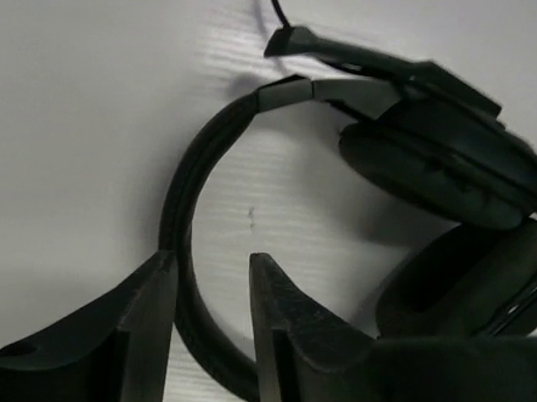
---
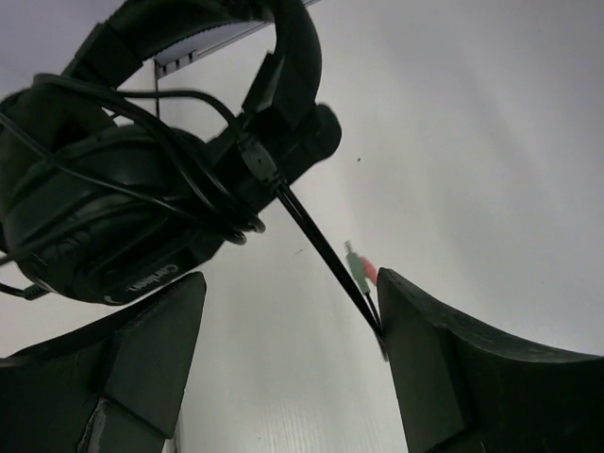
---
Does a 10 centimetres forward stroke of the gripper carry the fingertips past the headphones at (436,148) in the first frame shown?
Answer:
Yep.
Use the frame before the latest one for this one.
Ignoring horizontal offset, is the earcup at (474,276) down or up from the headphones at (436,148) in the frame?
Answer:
Down.
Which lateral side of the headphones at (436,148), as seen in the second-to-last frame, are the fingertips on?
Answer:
Left.
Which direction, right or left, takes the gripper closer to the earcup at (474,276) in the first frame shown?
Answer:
Right.
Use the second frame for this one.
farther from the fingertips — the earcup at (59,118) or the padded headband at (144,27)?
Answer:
The padded headband.
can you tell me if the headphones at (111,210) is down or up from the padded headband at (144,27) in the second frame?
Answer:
Down.
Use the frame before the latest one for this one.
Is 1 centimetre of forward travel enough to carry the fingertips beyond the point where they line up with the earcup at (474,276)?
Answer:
Nope.
